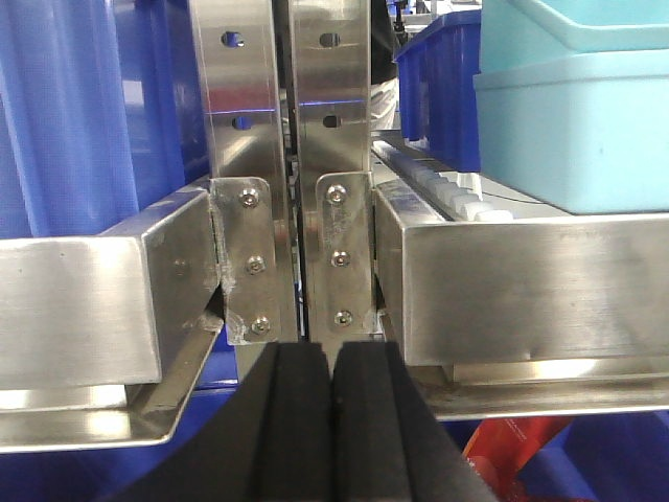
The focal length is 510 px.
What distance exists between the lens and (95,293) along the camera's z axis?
0.724ft

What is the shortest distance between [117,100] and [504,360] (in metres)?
0.23

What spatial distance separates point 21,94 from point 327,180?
0.18m

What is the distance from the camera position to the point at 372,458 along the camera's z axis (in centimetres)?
7.3

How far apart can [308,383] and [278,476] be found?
0.02 m

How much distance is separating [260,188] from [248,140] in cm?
3.3

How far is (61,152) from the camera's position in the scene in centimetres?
24.9

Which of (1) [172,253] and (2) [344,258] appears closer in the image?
(1) [172,253]

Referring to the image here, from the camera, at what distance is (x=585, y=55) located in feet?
1.05

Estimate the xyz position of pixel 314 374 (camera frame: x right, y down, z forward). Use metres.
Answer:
(-0.002, 0.028, 0.099)

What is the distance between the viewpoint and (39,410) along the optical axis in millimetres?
258

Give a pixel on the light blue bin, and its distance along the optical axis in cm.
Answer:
(570,116), 33.8 cm

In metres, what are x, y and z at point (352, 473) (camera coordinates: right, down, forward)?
(0.004, 0.033, 0.070)

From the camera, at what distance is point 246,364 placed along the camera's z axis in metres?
0.39

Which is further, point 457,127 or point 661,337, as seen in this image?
point 457,127

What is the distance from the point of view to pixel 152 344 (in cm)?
22.4

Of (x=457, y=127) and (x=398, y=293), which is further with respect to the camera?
(x=457, y=127)

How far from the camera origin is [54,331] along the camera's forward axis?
22.3 cm
